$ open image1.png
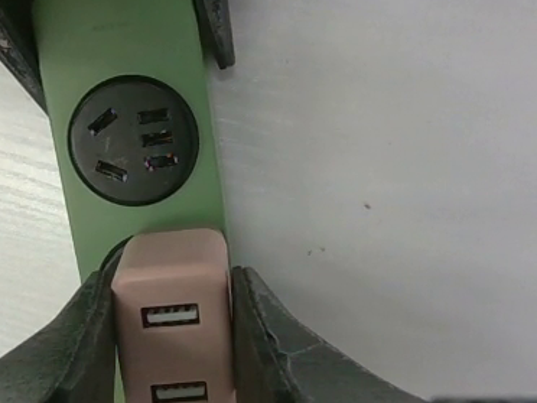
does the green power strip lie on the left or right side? Left
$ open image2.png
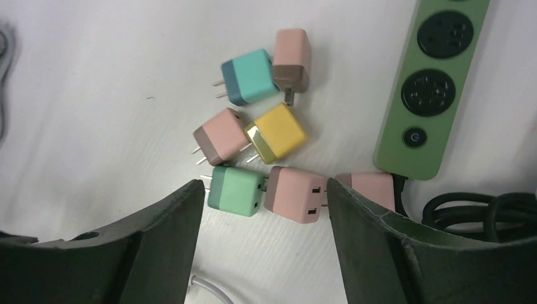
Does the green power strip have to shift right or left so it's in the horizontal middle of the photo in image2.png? Left
